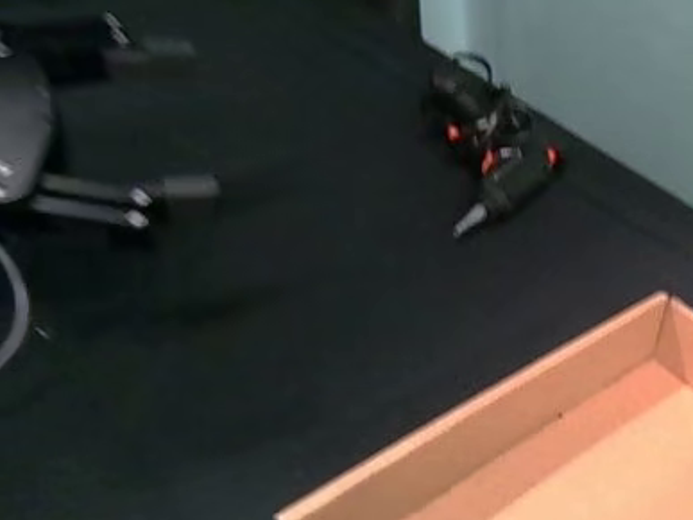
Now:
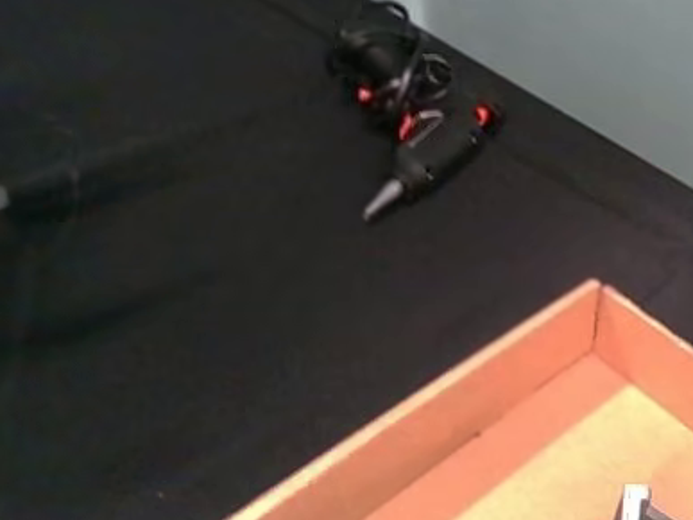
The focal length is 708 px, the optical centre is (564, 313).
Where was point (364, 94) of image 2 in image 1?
[453, 132]
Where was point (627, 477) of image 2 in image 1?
[684, 458]
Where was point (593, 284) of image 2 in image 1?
[662, 296]
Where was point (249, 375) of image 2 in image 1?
[363, 357]
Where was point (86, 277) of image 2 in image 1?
[219, 268]
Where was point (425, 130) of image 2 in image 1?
[506, 165]
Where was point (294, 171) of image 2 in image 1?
[389, 193]
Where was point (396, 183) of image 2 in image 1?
[481, 208]
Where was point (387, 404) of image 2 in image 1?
[481, 387]
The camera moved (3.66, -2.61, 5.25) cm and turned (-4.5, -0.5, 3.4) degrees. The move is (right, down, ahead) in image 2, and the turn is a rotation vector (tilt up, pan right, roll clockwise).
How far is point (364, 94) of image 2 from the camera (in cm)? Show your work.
Match in image 1: (453, 132)
Lens distortion: small
Corrected for the turn = (453, 132) rotated by (4.5, 0.5, -3.4) degrees = (444, 79)
Disparity in x = 444 - 364 = 80 px
Pixels from centre = 444 - 564 = -120 px
Depth = (focal length * move right - pixels from centre * move ahead) / disparity = (708 * 3.66 - (-120) * 5.25) / 80 = (2591.28 - (-630)) / 80 = 3221.28 / 80 = 40.3 cm
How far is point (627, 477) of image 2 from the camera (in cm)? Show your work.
Match in image 1: (684, 458)
Lens distortion: small
Corrected for the turn = (684, 458) rotated by (4.5, 0.5, -3.4) degrees = (695, 394)
Disparity in y = 394 - 477 = -83 px
Pixels from centre = 394 - 313 = 81 px
Depth = (focal length * move down - pixels from centre * move ahead) / disparity = (708 * (-2.61) - 81 * 5.25) / (-83) = (-1847.88 - 425.25) / (-83) = -2273.13 / (-83) = 27.4 cm
